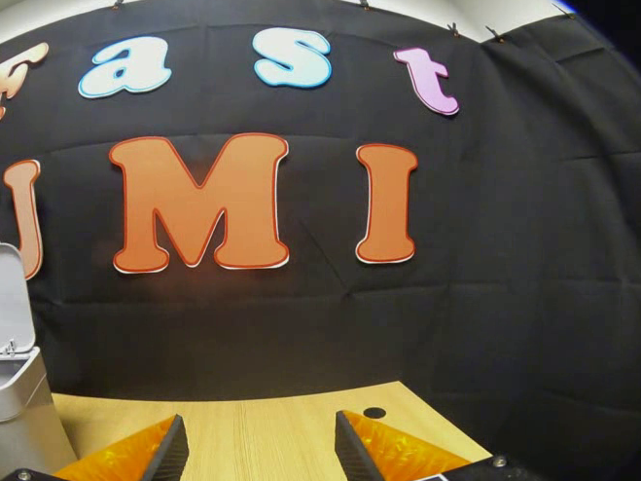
Seen from the camera, the spot at (150, 101) lies at a depth of 538 millimetres.
Relative to the camera, the spot at (61, 436) sits at a depth of 245 millimetres.
The 3D distance between the spot at (61, 436) and the spot at (150, 101) comes to 743 millimetres.
In the comparison between the spot at (416, 201) and the spot at (212, 103), the closer to the camera is the spot at (212, 103).
The camera is separated from the spot at (353, 297) by 674 millimetres.
The spot at (278, 338) appears at a camera distance of 627 millimetres.
